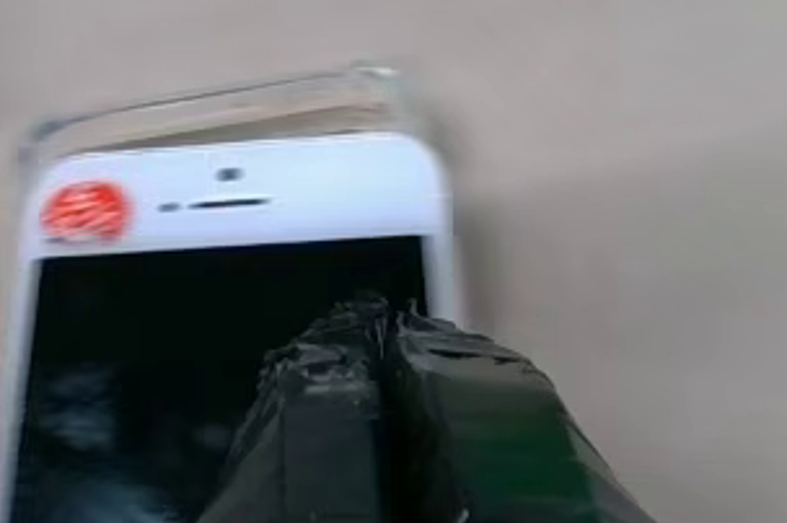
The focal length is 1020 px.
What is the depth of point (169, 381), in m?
0.128
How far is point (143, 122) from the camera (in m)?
0.156
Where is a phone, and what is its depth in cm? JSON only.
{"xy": [174, 262], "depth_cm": 13.5}
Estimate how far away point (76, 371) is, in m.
0.131
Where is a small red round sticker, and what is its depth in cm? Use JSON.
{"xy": [89, 211], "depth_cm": 14.1}
